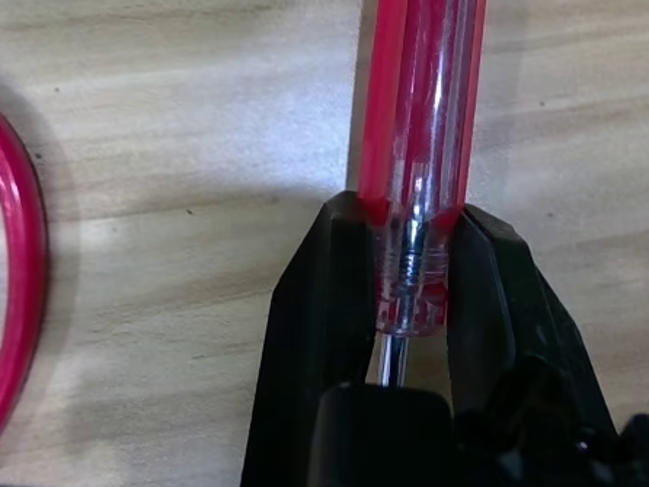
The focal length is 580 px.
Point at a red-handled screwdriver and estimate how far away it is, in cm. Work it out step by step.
Pixel: (418, 99)
Endpoints: (364, 129), (470, 140)
Apparent size = sqrt((470 - 364)^2 + (140 - 129)^2) = 107 px
True size ≈ 2.0 cm
Distance = focal length * true size / apparent size = 580 * 2.0 / 107 = 10.8 cm
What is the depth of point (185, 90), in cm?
12.3
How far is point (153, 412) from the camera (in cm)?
11.5
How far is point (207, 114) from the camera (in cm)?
12.3
